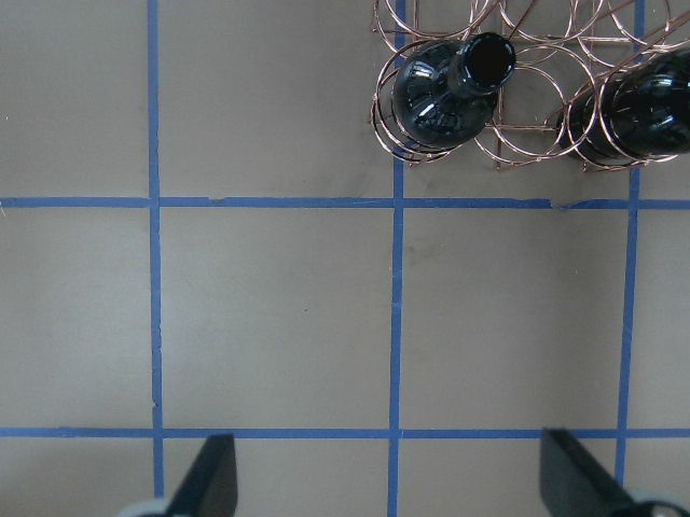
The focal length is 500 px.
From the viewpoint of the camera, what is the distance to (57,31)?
1.602ft

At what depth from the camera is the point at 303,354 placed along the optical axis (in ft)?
1.684

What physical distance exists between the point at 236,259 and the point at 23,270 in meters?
0.218

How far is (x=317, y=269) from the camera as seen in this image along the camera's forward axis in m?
0.507

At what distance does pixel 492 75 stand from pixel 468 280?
29.0 cm

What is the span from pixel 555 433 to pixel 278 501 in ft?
1.503

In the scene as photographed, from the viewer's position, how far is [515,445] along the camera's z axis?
1.710 feet

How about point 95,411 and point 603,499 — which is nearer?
point 603,499

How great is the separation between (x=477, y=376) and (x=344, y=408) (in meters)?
0.141

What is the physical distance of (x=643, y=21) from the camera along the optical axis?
491 mm

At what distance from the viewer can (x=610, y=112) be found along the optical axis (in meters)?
0.386

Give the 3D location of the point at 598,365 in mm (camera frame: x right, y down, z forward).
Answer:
(256, 115, 516)

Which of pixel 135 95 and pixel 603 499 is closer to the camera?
pixel 603 499

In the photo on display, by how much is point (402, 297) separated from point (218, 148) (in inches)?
9.41

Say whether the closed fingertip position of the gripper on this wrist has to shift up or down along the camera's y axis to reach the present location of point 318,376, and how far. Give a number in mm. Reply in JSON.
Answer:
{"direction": "down", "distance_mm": 65}

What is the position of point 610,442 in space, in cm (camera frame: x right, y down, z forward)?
(27.2, 19.6, 52.1)

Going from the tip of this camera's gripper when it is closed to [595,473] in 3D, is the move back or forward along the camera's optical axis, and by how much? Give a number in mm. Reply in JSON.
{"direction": "back", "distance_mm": 42}

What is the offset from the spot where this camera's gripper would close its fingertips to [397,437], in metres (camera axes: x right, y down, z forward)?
(0.037, 0.131, 0.360)

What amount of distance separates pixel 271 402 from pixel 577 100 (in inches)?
16.40

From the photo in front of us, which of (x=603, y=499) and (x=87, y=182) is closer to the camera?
(x=603, y=499)

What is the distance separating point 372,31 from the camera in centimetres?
49.0

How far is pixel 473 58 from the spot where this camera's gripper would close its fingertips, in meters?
0.186

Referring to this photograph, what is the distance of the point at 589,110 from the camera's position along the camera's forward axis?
422mm

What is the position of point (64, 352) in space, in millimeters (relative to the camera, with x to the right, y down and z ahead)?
(-296, 101, 512)

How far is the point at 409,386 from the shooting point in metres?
0.516
